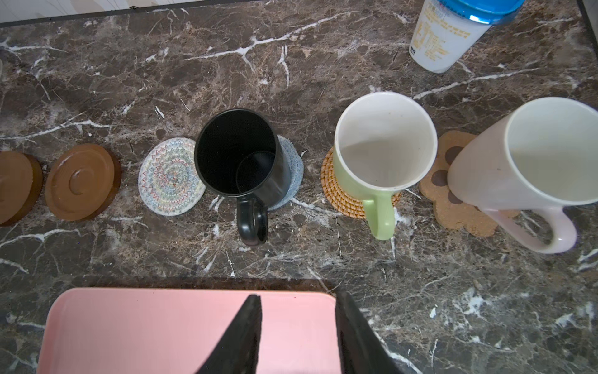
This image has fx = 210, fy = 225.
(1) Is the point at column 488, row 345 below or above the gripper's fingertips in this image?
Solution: below
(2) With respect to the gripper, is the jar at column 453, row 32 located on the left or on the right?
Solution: right
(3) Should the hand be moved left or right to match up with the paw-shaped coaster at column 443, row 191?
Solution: right
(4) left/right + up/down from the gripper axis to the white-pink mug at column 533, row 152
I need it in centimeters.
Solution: 23.2 cm right, 2.3 cm up
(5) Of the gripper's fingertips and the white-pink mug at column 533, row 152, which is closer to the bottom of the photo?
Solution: the gripper's fingertips
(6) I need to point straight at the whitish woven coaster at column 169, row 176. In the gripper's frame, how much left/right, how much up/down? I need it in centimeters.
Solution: 18.6 cm left, 3.5 cm down
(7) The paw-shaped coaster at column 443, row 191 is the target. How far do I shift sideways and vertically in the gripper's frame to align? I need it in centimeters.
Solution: 18.0 cm right, 3.5 cm down
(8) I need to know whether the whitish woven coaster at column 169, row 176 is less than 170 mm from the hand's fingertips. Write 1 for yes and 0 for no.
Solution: 0
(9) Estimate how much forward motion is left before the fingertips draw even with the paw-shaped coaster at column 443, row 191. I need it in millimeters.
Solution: 170 mm
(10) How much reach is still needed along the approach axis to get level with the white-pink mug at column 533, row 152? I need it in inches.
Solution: 5.4 in
